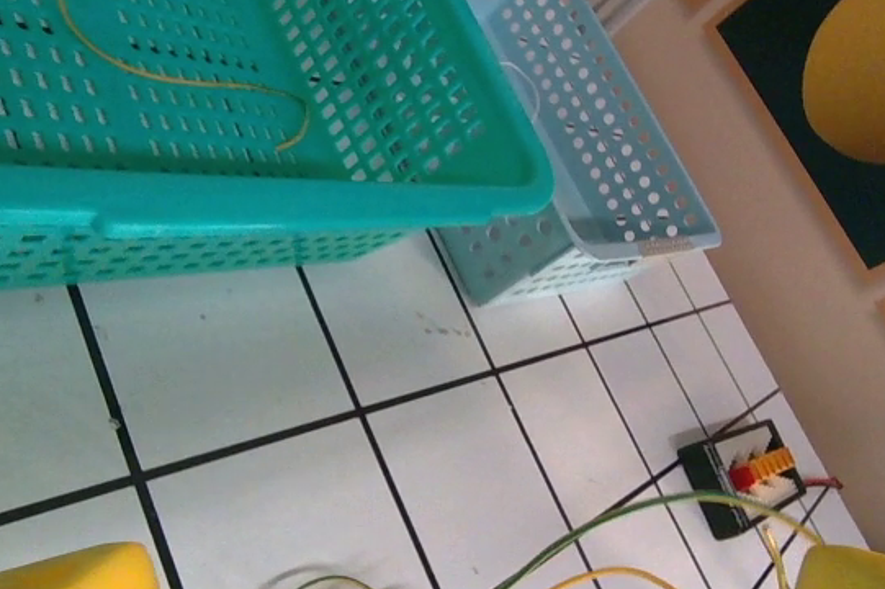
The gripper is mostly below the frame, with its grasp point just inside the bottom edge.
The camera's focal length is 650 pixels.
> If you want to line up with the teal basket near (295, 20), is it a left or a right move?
For the teal basket near (295, 20), it's left.
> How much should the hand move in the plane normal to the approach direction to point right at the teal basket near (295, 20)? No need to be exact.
Move 10 centimeters to the left and 7 centimeters up.
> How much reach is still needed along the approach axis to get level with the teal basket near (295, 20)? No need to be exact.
32 centimeters.
